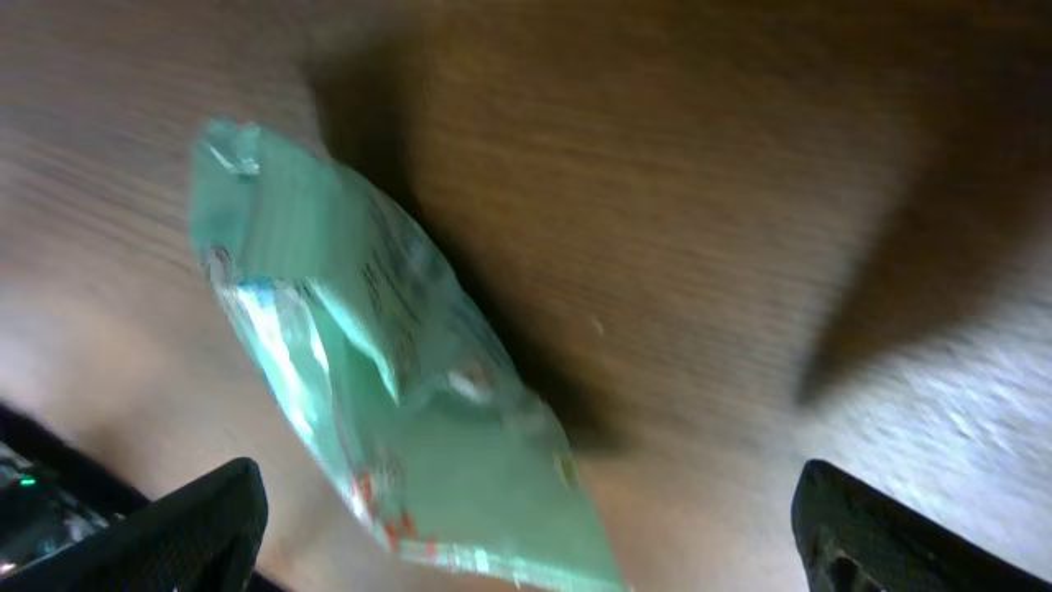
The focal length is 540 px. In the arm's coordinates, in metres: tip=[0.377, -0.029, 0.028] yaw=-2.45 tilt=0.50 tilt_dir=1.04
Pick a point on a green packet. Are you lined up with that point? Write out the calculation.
Green packet: pixel (433, 438)
Where the gripper would land: (598, 362)
Error right in the picture ≈ -0.022 m
Error up in the picture ≈ -0.003 m
Picture right, in the arm's axes = (cos(yaw), sin(yaw)) = (cos(-2.45), sin(-2.45)) = (-0.770, -0.638)
Picture up, in the arm's axes = (-sin(yaw), cos(yaw)) = (0.638, -0.770)
Move = error right * picture right + error up * picture up = -0.022 * (-0.770, -0.638) + (-0.003) * (0.638, -0.770) = (0.015, 0.016) m
New position = tip + move = (0.377, -0.029) + (0.015, 0.016) = (0.392, -0.013) m
Length of the move = sqrt(0.015^2 + 0.016^2) = 0.022 m
Lined up (within 0.02 m)? 0.022 >= 0.02, so no
